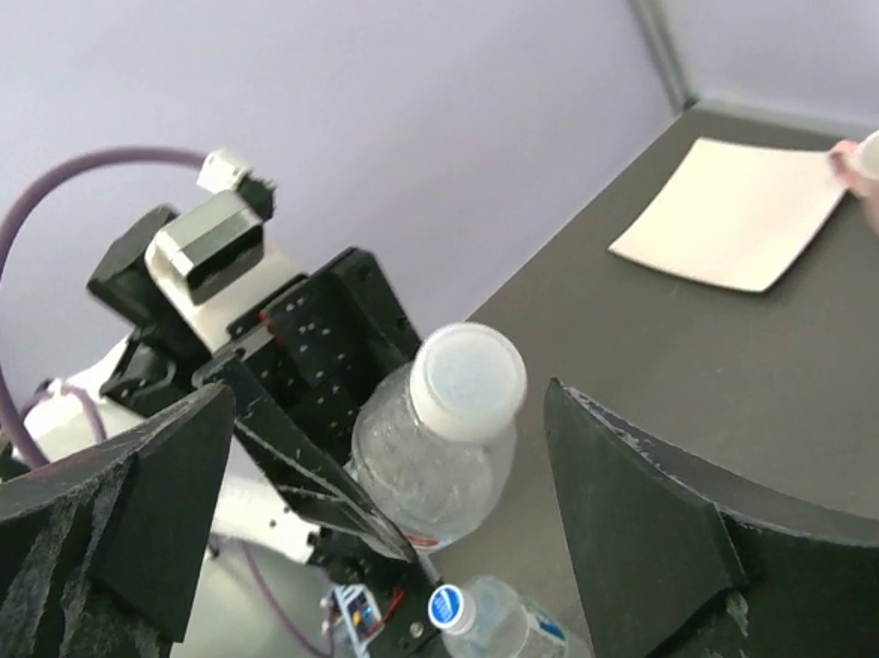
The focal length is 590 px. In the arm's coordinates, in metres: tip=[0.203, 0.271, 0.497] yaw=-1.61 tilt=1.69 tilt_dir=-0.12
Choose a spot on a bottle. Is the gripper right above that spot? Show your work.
Bottle: at (442, 460)
Spot straight below the gripper: below the image
Offset right in the image ≈ -0.026 m
Offset up in the image ≈ 0.032 m
Image right, in the arm's axes = (cos(yaw), sin(yaw)) = (cos(-1.61), sin(-1.61)) = (-0.039, -0.999)
Image up, in the arm's axes = (-sin(yaw), cos(yaw)) = (0.999, -0.039)
Move = offset right × image right + offset up × image up = -0.026 × (-0.039, -0.999) + 0.032 × (0.999, -0.039) = (0.033, 0.025) m
Target = tip + move = (0.203, 0.271) + (0.033, 0.025) = (0.236, 0.296) m
Distance to move = √(0.033² + 0.025²) = 0.041 m
Lined up (within 0.02 m)? 0.041 ≥ 0.02, so no
